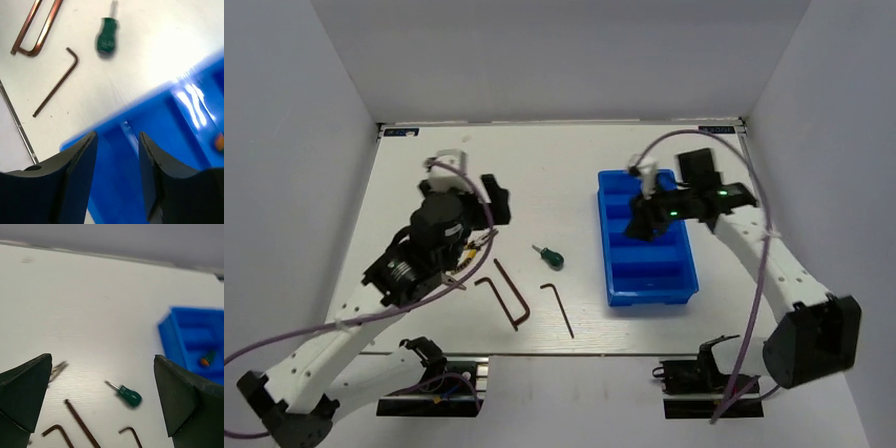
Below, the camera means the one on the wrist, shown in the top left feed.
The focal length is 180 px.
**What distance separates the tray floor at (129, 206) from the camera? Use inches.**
around 12.4 in

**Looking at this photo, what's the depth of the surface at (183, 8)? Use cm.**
around 29.0 cm

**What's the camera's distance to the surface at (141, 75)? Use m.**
around 0.310 m

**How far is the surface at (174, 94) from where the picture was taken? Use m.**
around 0.289 m

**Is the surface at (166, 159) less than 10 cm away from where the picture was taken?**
yes

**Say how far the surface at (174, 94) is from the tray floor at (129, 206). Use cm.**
around 20.7 cm

